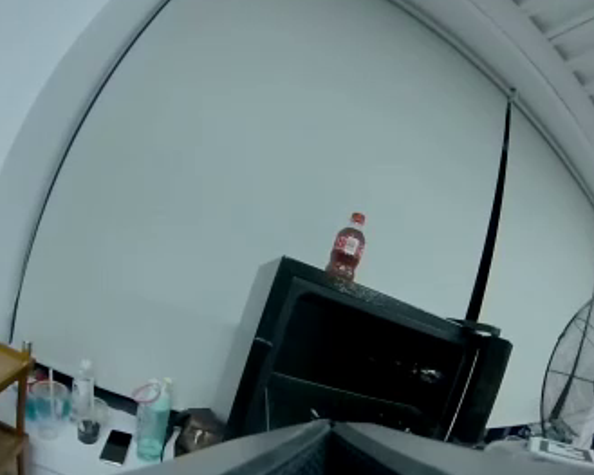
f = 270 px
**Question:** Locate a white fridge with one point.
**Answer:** There isn't a white fridge in this view.

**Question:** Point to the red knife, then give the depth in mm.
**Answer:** I don't see the red knife anywhere in the frame.

